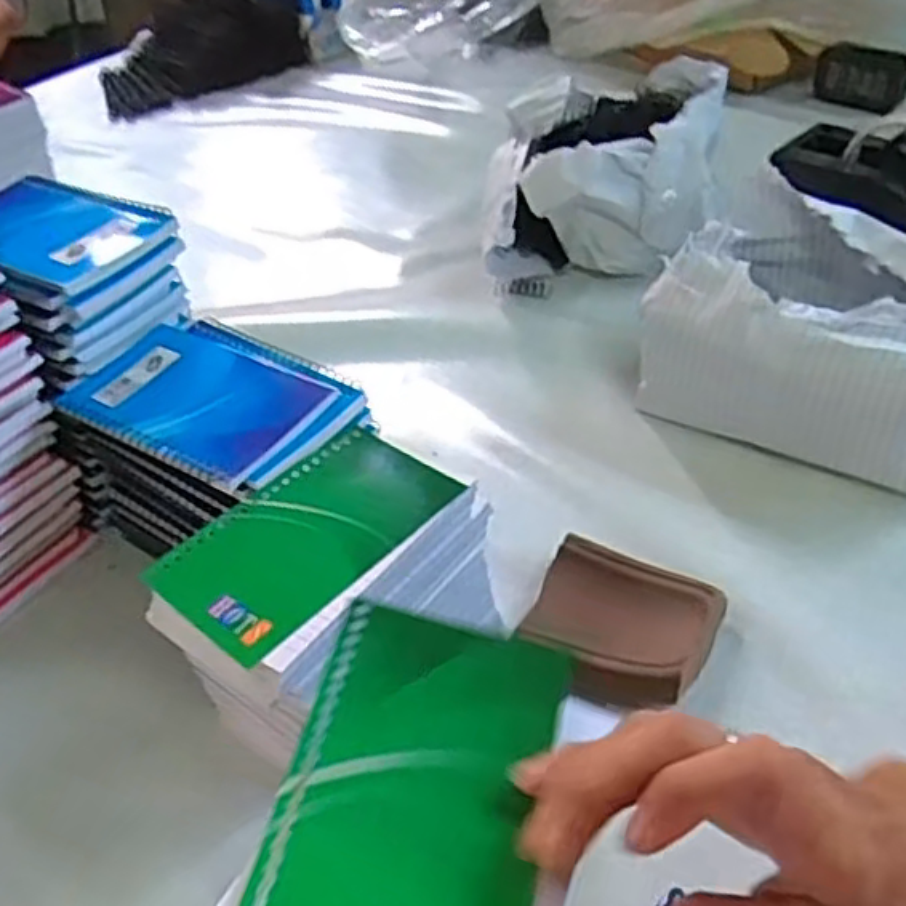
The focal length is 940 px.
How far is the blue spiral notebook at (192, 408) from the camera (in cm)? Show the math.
Edges: (57, 401), (364, 412)
True span ≈ 16.1 cm
Span in pixels = √((364 − 57)² + (412 − 401)²) = 307 px
Distance from the camera = focal length × true span / span in pixels = 940 × 16.1 / 307 = 49.3 cm
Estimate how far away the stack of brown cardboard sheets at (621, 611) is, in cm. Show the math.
Edges: (535, 599), (705, 663)
True span ≈ 9.2 cm
Span in pixels = √((705 − 535)² + (663 − 599)²) = 182 px
Distance from the camera = focal length × true span / span in pixels = 940 × 9.2 / 182 = 47.5 cm
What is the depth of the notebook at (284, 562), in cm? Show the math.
Edges: (193, 625), (400, 451)
True span ≈ 12.1 cm
Span in pixels = √((400 − 193)² + (625 − 451)²) = 270 px
Distance from the camera = focal length × true span / span in pixels = 940 × 12.1 / 270 = 42.1 cm
